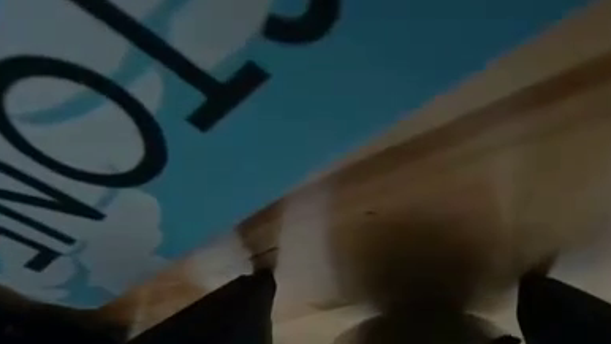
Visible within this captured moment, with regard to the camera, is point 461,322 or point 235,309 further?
point 461,322

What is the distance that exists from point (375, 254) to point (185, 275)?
0.133 ft

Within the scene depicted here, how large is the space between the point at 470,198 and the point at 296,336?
0.08m

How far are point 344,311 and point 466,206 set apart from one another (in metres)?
0.06

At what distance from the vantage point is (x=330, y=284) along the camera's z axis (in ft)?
0.36

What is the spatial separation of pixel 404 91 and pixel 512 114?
0.079 ft

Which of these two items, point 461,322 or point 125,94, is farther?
point 461,322

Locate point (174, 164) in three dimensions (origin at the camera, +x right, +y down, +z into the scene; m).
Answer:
(-0.013, -0.001, 0.052)

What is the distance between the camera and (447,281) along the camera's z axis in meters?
0.11

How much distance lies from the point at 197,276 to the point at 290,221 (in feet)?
0.11

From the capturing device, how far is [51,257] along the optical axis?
68 millimetres

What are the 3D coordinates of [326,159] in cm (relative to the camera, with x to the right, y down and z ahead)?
(0.2, -0.1, 4.9)

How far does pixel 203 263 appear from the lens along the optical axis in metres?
0.10

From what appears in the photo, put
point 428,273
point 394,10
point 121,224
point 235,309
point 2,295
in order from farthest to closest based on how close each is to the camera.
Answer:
point 2,295 > point 428,273 > point 235,309 > point 121,224 > point 394,10

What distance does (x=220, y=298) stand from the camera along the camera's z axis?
8.5 centimetres

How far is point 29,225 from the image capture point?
0.206 feet

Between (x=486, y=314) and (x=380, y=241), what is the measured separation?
4.8 cm

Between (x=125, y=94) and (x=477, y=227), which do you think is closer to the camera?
(x=125, y=94)

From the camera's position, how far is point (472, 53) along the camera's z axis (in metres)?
0.04

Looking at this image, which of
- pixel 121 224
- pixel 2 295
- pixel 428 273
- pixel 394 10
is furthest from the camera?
pixel 2 295

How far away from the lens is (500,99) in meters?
0.06

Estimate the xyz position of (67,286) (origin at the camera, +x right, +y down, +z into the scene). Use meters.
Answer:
(-0.033, 0.016, 0.074)

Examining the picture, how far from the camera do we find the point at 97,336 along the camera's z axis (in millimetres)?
146
